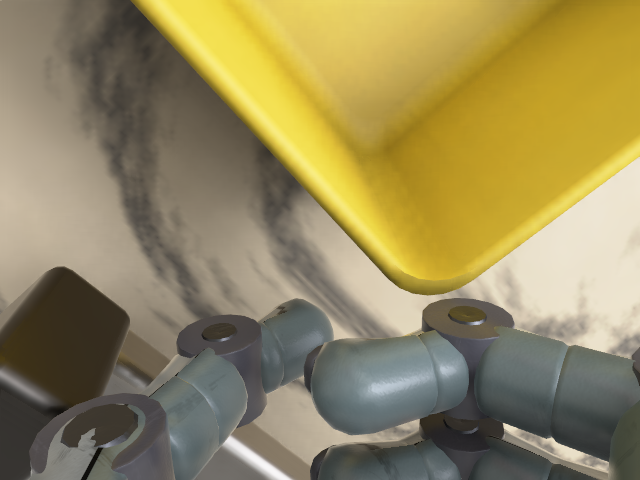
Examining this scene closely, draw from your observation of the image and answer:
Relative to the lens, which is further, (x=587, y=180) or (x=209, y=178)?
(x=209, y=178)

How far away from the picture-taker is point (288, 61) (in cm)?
13.6

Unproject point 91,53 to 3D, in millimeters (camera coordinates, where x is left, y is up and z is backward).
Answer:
(63, 52, -138)

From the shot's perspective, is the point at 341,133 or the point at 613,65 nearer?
the point at 613,65

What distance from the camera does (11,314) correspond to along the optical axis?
10.0 cm

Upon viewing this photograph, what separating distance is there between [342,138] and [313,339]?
0.194 feet

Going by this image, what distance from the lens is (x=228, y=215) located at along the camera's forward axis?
0.532 ft

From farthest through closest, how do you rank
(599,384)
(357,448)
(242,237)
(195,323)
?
(242,237)
(195,323)
(357,448)
(599,384)

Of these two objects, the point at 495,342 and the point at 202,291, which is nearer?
the point at 495,342

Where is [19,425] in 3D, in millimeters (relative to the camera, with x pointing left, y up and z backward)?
(54, -33, -89)

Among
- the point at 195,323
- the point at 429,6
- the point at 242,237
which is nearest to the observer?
the point at 195,323

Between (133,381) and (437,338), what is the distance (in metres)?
0.075

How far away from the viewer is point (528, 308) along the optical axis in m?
0.193

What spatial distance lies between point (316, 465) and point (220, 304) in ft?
0.301

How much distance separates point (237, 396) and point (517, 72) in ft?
0.341

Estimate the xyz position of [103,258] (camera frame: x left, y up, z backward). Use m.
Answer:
(0.071, -0.006, -0.163)

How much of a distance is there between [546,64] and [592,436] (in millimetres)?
88

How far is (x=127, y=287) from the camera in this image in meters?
0.169

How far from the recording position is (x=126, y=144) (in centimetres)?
14.9

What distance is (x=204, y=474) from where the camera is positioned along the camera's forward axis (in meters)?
0.133

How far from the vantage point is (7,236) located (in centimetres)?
15.6

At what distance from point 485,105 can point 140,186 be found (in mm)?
104

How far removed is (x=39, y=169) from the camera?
14.9 cm
